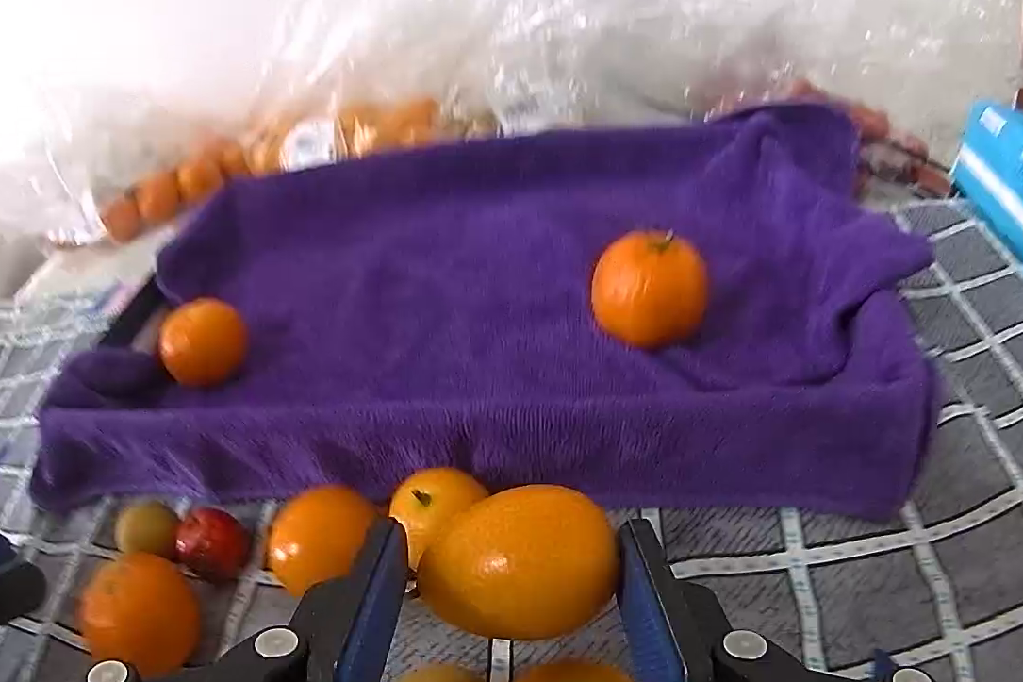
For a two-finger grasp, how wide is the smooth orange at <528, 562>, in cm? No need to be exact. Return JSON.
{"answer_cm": 4}
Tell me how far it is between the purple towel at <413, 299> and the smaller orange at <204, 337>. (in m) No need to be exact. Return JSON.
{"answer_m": 0.09}
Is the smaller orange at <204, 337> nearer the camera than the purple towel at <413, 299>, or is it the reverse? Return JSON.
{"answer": "smaller orange"}
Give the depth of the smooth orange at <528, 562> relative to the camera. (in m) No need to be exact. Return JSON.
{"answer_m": 0.10}
